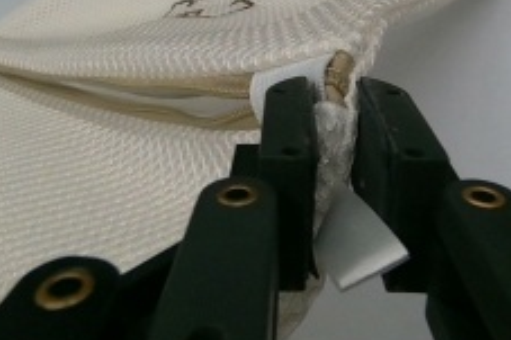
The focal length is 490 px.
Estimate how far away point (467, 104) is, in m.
0.195
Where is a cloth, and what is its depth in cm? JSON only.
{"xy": [39, 158], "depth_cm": 19.1}
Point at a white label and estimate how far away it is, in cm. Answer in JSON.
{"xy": [359, 246], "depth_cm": 7.8}
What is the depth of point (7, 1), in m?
0.380
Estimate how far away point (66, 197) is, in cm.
17.2
